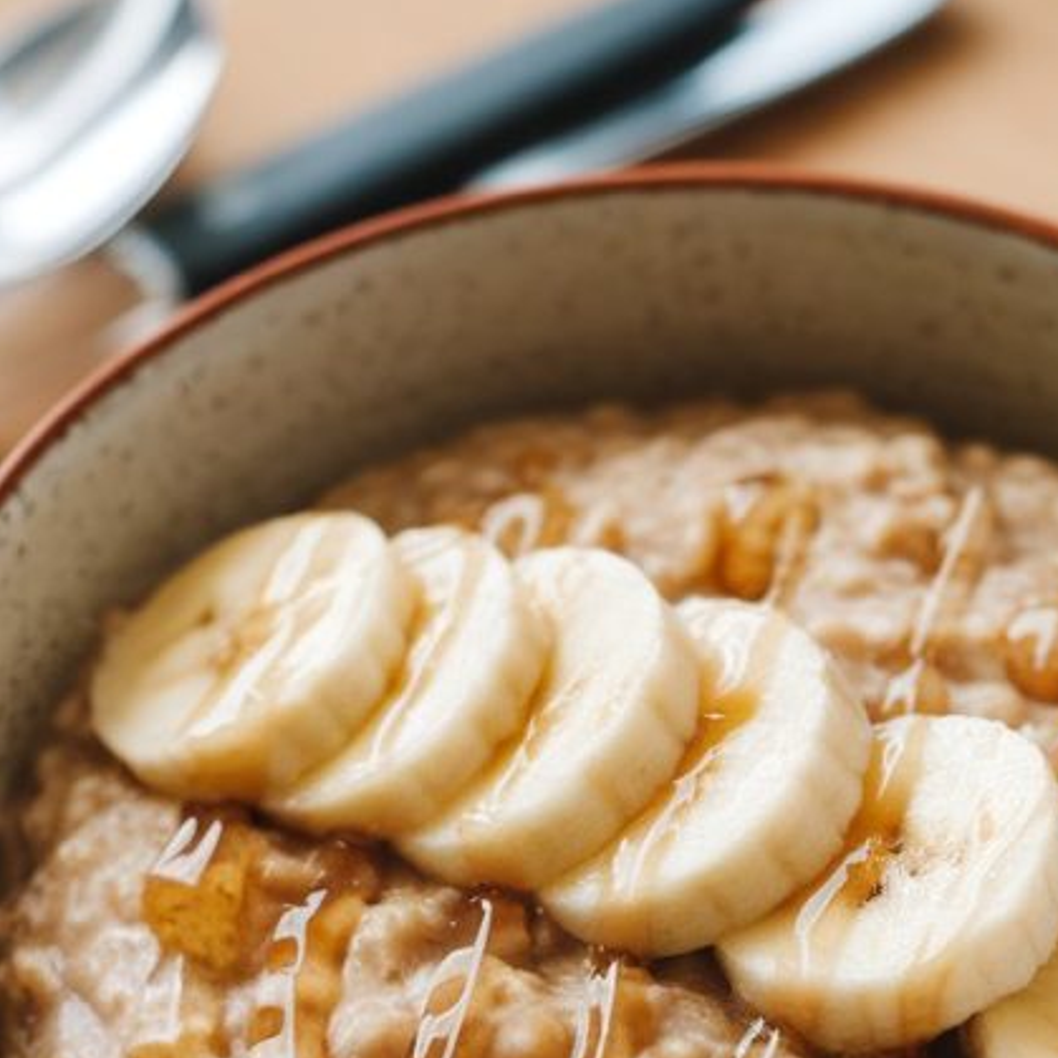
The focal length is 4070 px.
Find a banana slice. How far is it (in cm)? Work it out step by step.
Location: (731, 794)
Endpoints: (637, 950), (819, 647)
Apparent size = sqrt((819 - 637)^2 + (950 - 647)^2) = 353 px
Real size: about 3.2 cm
Distance from the camera = focal length * real size / apparent size = 4070 * 3.2 / 353 = 36.9 cm
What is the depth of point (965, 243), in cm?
41.0
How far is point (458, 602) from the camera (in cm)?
37.9
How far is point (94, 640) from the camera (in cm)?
39.9
